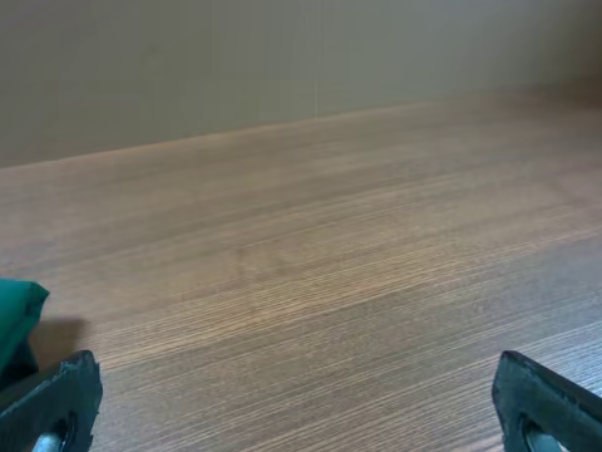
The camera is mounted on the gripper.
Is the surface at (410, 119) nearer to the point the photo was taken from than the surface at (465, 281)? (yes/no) No.
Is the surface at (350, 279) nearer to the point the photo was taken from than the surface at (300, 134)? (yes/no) Yes.
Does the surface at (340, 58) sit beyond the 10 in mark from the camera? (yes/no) Yes.
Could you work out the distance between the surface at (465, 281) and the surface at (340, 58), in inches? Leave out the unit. 15.9
